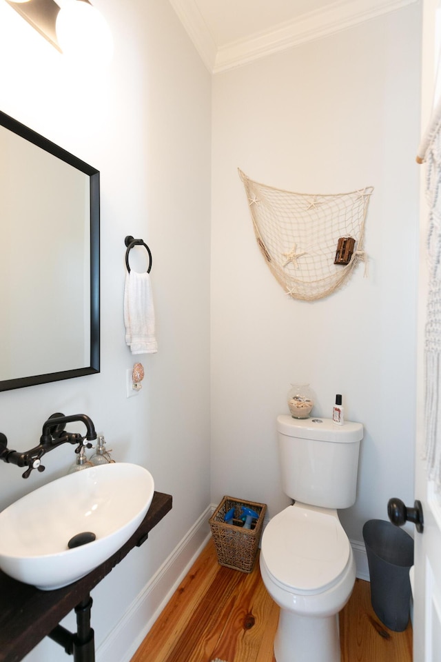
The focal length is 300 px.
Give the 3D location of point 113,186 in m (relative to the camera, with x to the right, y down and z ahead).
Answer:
(-0.40, -0.54, 1.14)

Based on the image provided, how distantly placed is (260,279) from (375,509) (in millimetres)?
1377

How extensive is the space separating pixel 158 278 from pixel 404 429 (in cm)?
142

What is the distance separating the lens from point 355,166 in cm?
160

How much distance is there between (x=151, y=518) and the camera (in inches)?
33.3

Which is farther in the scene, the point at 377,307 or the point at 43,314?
the point at 377,307

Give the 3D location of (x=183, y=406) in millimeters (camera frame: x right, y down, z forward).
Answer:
(-197, 404, 1631)

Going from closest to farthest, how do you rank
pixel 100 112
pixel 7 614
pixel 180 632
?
pixel 7 614 → pixel 100 112 → pixel 180 632

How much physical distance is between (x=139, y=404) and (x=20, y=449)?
1.67 ft

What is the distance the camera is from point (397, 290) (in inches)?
60.0

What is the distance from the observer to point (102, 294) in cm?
110

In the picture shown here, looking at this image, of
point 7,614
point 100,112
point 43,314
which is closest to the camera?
point 7,614

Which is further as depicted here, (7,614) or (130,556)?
(130,556)

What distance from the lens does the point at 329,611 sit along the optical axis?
1.04 metres

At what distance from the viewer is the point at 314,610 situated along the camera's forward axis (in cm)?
103

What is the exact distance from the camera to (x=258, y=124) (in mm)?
1802

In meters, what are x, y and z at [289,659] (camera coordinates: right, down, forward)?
(0.26, 1.24, 1.15)

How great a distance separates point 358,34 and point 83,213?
1.74 metres

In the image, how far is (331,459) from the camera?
4.83 ft

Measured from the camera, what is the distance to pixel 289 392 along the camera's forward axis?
174 centimetres

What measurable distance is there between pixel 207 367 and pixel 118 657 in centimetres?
130

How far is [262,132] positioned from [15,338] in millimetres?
1733

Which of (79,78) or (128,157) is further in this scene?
(128,157)
